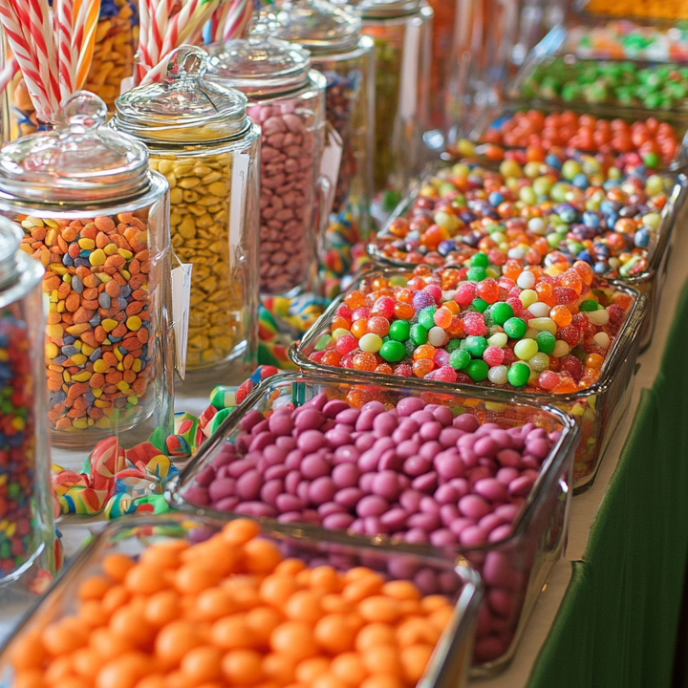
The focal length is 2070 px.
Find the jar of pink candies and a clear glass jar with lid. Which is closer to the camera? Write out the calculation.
Jar of pink candies: at (281, 150), depth ≈ 173.3 cm
Clear glass jar with lid: at (94, 272), depth ≈ 145.9 cm
Depths: 145.9 < 173.3
Closer: clear glass jar with lid
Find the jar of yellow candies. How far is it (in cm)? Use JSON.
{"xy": [206, 206], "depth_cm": 159.4}
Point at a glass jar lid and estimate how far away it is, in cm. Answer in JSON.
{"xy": [72, 161], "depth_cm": 145.0}
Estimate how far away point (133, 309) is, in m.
1.492
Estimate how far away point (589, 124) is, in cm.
218.6
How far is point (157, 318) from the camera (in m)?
1.521
